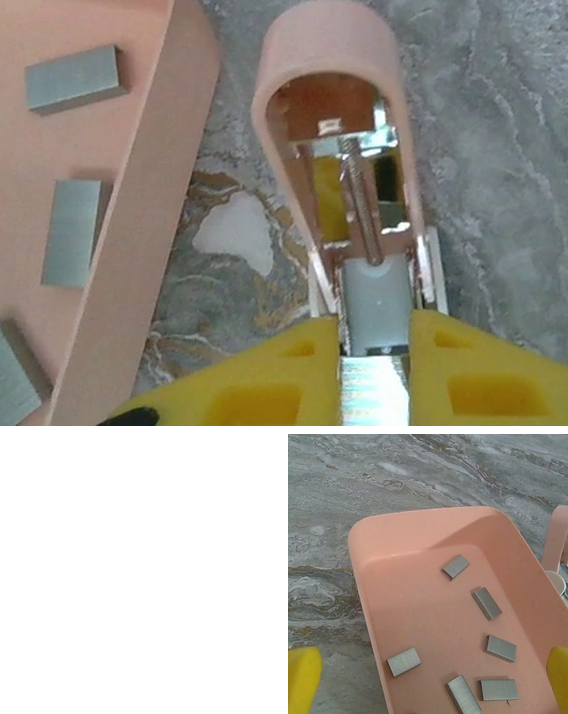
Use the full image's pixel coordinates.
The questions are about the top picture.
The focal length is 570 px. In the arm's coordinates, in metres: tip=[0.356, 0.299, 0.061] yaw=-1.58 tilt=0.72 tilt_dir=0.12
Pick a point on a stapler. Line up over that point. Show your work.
Stapler: pixel (336, 172)
Spot straight below the gripper: (386, 334)
Error right in the image ≈ -0.005 m
Error up in the image ≈ 0.029 m
Image right, in the arm's axes = (cos(yaw), sin(yaw)) = (cos(-1.58), sin(-1.58)) = (-0.009, -1.000)
Image up, in the arm's axes = (-sin(yaw), cos(yaw)) = (1.000, -0.009)
Move = error right · image right + error up · image up = -0.005 · (-0.009, -1.000) + 0.029 · (1.000, -0.009) = (0.029, 0.005) m
Goal = tip + move = (0.356, 0.299) + (0.029, 0.005) = (0.385, 0.304) m
Distance to move = √(0.029² + 0.005²) = 0.029 m
Lined up to begin with (within 0.02 m)? 0.029 ≥ 0.02, so no
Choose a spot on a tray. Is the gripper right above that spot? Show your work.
Tray: pixel (169, 99)
Spot straight below the gripper: (386, 334)
Error right in the image ≈ -0.041 m
Error up in the image ≈ 0.048 m
Image right, in the arm's axes = (cos(yaw), sin(yaw)) = (cos(-1.58), sin(-1.58)) = (-0.009, -1.000)
Image up, in the arm's axes = (-sin(yaw), cos(yaw)) = (1.000, -0.009)
Move = error right · image right + error up · image up = -0.041 · (-0.009, -1.000) + 0.048 · (1.000, -0.009) = (0.048, 0.041) m
Goal = tip + move = (0.356, 0.299) + (0.048, 0.041) = (0.404, 0.340) m
Distance to move = √(0.048² + 0.041²) = 0.063 m
Lined up (within 0.02 m)? 0.063 ≥ 0.02, so no
